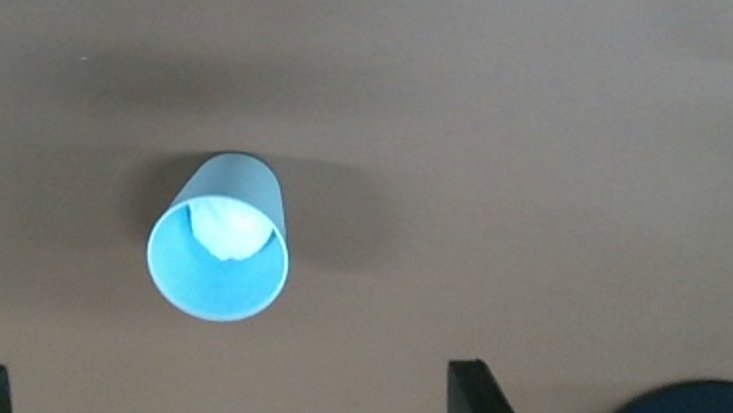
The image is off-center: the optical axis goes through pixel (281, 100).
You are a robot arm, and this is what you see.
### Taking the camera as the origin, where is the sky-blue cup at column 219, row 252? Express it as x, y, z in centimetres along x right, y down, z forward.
-3.7, 9.2, 45.4

